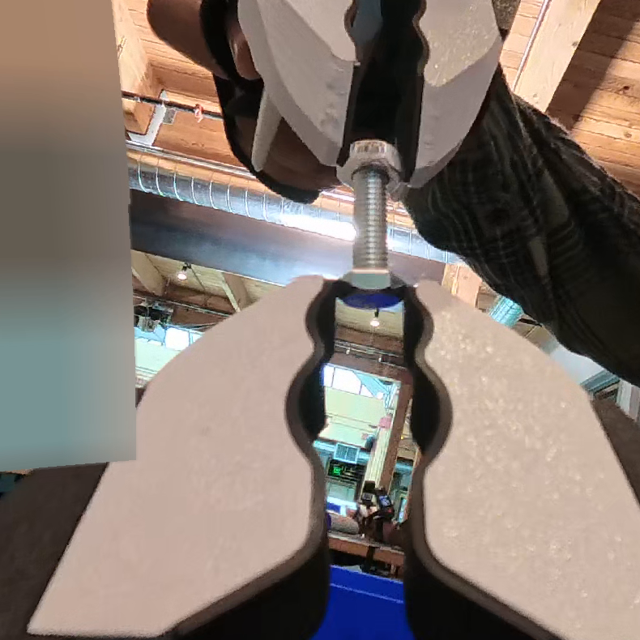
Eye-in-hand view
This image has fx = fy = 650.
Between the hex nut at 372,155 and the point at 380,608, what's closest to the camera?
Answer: the hex nut at 372,155
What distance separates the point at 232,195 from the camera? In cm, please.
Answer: 430.5 centimeters
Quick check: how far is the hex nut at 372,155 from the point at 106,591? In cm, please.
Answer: 10.1 centimeters
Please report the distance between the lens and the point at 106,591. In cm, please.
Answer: 6.8 centimeters
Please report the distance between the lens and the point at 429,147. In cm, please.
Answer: 14.5 centimeters
